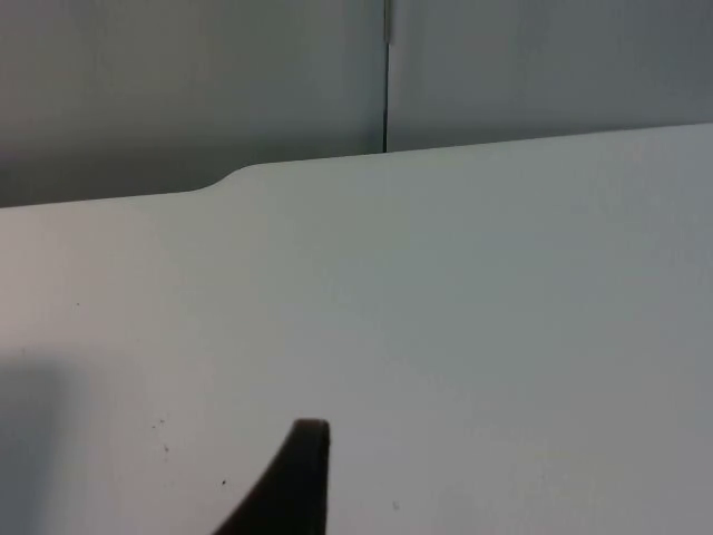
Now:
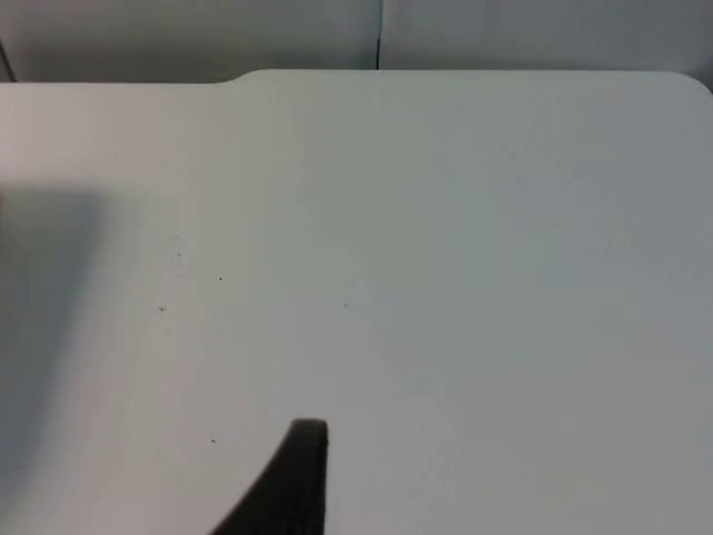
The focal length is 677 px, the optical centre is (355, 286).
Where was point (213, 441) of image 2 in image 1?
out of view
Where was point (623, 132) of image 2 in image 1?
[700, 202]
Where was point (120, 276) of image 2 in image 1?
[97, 494]
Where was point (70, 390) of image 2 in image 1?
out of view
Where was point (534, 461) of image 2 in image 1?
out of view
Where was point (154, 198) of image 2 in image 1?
[134, 364]
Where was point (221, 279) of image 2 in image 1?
[230, 481]
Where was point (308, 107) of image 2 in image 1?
[314, 209]
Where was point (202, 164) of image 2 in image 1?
[192, 305]
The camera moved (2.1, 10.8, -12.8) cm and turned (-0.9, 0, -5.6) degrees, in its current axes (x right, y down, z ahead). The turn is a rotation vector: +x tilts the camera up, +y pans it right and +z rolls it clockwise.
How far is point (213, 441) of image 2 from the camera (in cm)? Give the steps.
Match in image 1: out of view, so can't triangulate
Depth ~ 43.7 cm
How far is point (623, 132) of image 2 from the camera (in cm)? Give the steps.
Match in image 1: (700, 202)
Lens distortion: small
Without the rotation = (700, 202) rotated by (0.9, 0, 5.6) degrees = (708, 225)
Parallax in y = 225 - 132 = 93 px
Pixels from centre = 225 - 286 = -61 px
Depth = (focal length * move down - pixels from centre * move ahead) / parallax = (677 * 10.8 - (-61) * (-12.8)) / 93 = (7311.6 - 780.8) / 93 = 6530.8 / 93 = 70.2 cm
